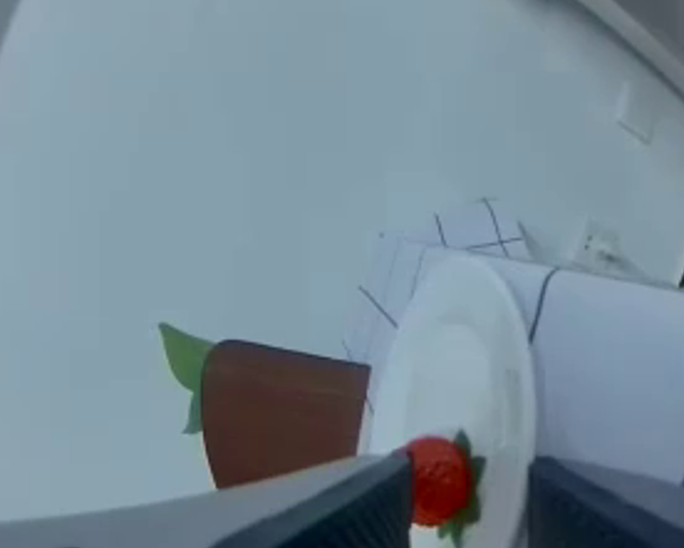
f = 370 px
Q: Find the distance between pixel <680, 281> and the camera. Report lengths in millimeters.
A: Depth: 546 mm.
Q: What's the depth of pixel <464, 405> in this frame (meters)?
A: I'd say 0.135 m.
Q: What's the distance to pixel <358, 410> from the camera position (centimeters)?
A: Its depth is about 28.3 cm.
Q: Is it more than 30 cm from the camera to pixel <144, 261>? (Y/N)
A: Y.
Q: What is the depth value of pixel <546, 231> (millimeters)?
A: Approximately 492 mm.
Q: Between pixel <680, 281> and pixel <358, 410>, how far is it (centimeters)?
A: They're about 71.2 cm apart.
